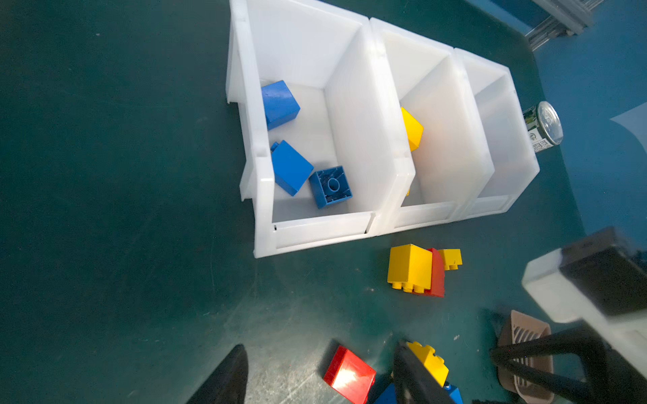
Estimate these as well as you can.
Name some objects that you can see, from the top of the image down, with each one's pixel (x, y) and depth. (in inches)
1. blue toy block: [281, 107], 8.5 in
2. white plastic bin: [348, 117], 8.9 in
3. tin can: [544, 127], 14.5 in
4. yellow toy block: [414, 130], 10.6 in
5. white plastic bin: [512, 153], 12.1 in
6. white plastic bin: [452, 161], 10.2 in
7. blue toy block: [291, 170], 8.2 in
8. blue toy block: [329, 186], 8.5 in
9. yellow toy block: [452, 258], 11.1 in
10. yellow toy block: [410, 265], 9.1 in
11. red toy block: [437, 290], 9.5 in
12. brown plastic basket: [520, 327], 12.4 in
13. yellow toy block: [434, 364], 8.6 in
14. red toy block: [346, 373], 7.8 in

